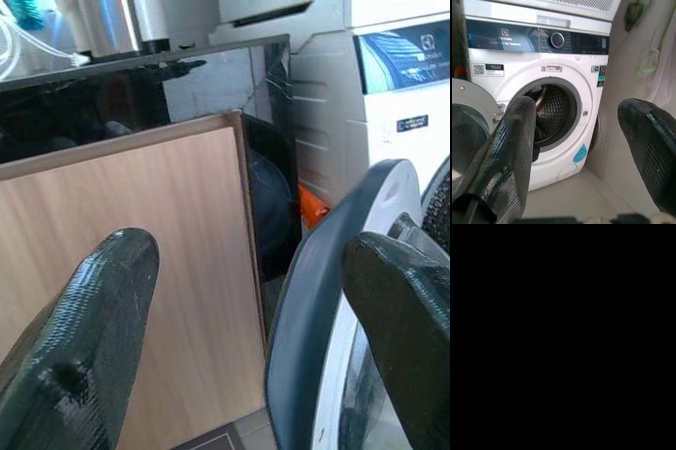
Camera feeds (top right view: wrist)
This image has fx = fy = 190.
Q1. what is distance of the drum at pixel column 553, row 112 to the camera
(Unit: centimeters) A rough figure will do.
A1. Along the camera's viewing axis, the drum at pixel column 553, row 112 is 87 cm out.

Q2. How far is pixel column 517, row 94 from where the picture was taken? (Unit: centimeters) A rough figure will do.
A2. The z-distance from the camera to pixel column 517, row 94 is 66 cm.

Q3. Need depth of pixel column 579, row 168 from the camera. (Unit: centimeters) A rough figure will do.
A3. Relative to the camera, pixel column 579, row 168 sits at a depth of 104 cm.

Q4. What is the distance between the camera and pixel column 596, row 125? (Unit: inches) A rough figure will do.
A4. The z-distance from the camera to pixel column 596, row 125 is 39 in.

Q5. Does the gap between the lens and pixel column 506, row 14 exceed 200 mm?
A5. Yes

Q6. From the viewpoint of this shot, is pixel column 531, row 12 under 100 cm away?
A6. Yes

